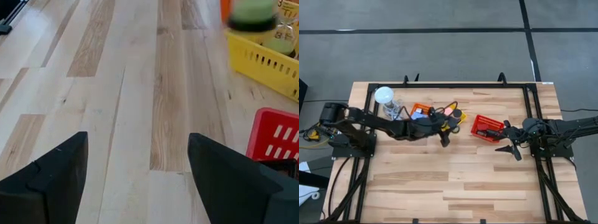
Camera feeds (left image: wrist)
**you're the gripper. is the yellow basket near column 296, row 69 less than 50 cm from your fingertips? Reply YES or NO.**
YES.

